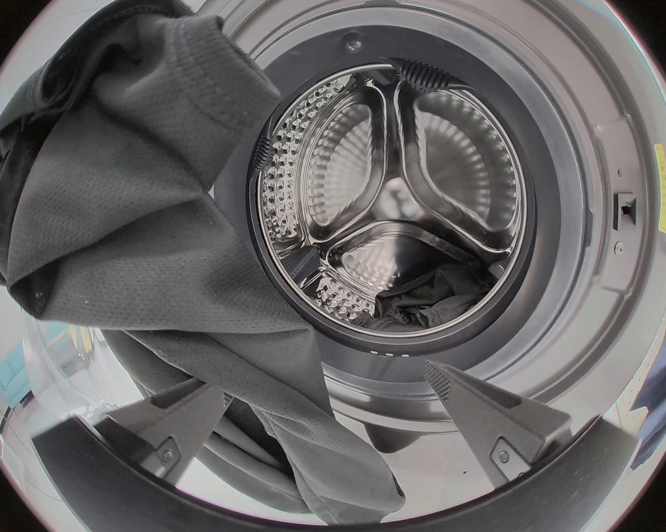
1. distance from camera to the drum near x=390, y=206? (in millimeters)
around 361mm
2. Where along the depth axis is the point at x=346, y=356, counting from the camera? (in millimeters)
around 221mm
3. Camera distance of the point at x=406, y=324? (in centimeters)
around 26cm
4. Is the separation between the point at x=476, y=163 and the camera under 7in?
no
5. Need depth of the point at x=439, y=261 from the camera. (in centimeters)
around 37cm
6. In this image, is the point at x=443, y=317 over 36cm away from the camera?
no
